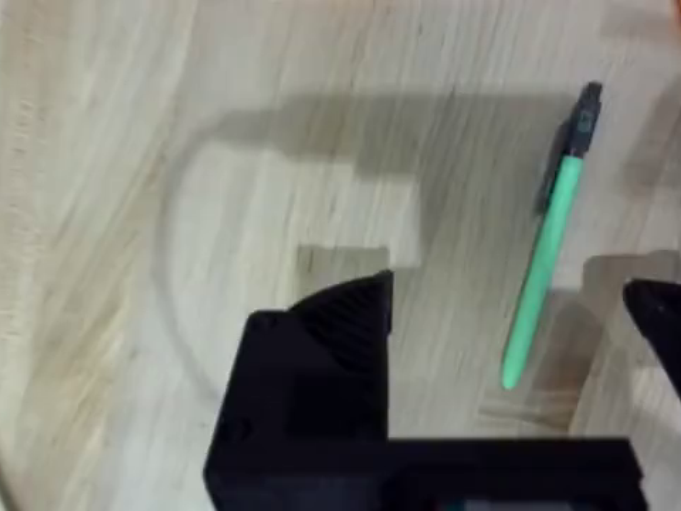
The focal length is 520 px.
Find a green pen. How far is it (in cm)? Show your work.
Position in the image: (545, 256)
Edge pixels: (502, 386), (590, 83)
Size in the image = √((590 - 502)² + (386 - 83)²) = 316 px
True size ≈ 14.7 cm
Depth = focal length · true size / size in the image = 520 · 14.7 / 316 = 24.2 cm
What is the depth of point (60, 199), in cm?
25.6
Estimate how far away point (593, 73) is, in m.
0.24
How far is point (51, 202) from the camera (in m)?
0.26
